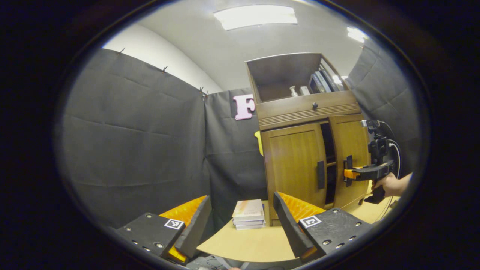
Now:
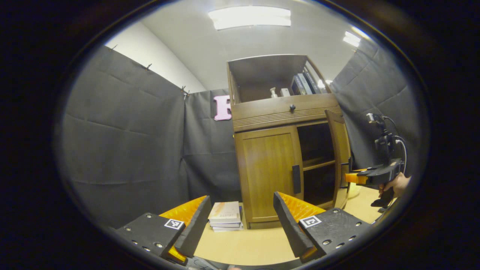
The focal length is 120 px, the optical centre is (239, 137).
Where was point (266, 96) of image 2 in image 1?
[287, 95]
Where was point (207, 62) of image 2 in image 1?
[222, 63]
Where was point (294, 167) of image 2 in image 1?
[319, 163]
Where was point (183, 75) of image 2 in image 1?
[199, 76]
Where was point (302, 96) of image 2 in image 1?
[322, 94]
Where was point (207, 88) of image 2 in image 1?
[225, 88]
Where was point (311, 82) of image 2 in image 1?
[328, 79]
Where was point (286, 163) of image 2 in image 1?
[311, 159]
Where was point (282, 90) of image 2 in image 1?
[302, 88]
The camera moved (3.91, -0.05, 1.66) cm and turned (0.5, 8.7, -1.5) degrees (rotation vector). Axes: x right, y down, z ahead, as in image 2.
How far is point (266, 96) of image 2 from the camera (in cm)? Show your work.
In image 1: (287, 95)
Lens distortion: too large to triangulate
Depth by eye ≈ 99.3 cm
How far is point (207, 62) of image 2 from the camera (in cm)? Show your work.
In image 1: (222, 63)
Lens distortion: too large to triangulate
Depth by eye ≈ 196.9 cm
